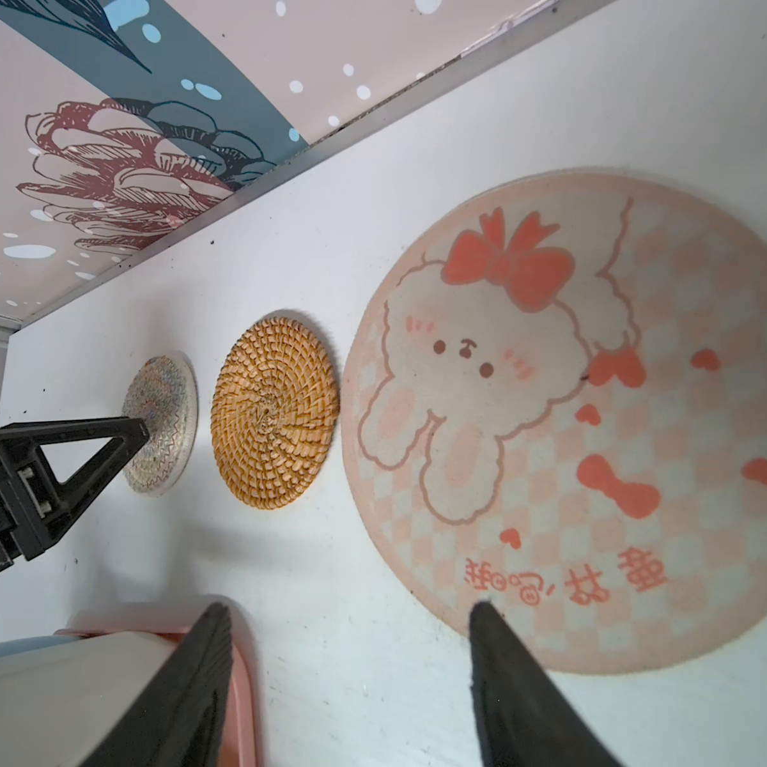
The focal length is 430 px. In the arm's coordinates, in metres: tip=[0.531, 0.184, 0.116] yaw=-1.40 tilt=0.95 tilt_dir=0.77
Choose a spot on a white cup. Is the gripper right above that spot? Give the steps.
White cup: at (55, 697)
Spot straight below the gripper: (495, 570)
Error right in the image ≈ -0.186 m
Error up in the image ≈ -0.058 m
Image right, in the arm's axes = (cos(yaw), sin(yaw)) = (cos(-1.40), sin(-1.40)) = (0.170, -0.985)
Image up, in the arm's axes = (-sin(yaw), cos(yaw)) = (0.985, 0.170)
Move = error right × image right + error up × image up = -0.186 × (0.170, -0.985) + (-0.058) × (0.985, 0.170) = (-0.089, 0.173) m
Goal = tip + move = (0.531, 0.184) + (-0.089, 0.173) = (0.442, 0.357) m
Length of the move = √((-0.089)² + 0.173²) = 0.195 m
Lined up (within 0.02 m)? 0.195 ≥ 0.02, so no
